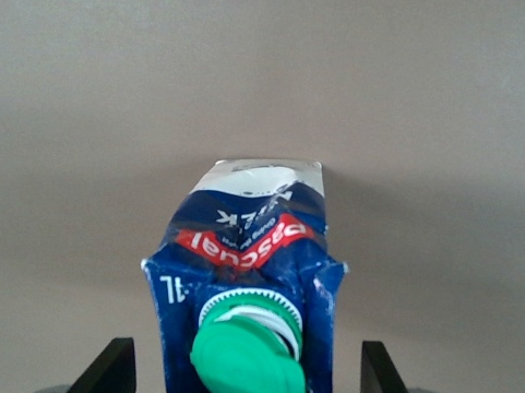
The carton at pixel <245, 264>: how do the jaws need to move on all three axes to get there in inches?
That's 0.0 inches to the left, 1.7 inches up and 1.0 inches back.

